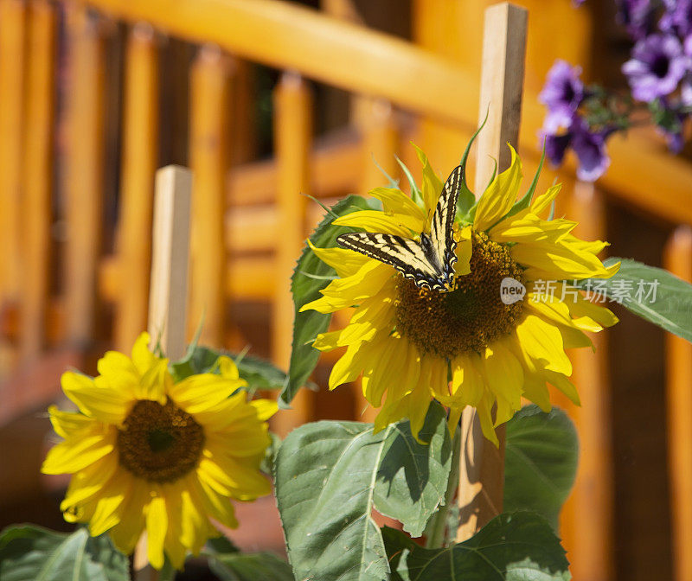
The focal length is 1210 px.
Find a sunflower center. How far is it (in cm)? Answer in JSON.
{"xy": [462, 305], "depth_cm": 99.6}
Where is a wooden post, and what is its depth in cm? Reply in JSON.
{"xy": [290, 223], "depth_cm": 254.6}
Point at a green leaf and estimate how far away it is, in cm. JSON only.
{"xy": [310, 294], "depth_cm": 106.4}
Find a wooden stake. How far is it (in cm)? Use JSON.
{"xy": [170, 260], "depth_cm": 129.6}
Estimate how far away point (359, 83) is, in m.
2.440
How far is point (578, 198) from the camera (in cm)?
231.5
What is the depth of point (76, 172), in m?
2.983
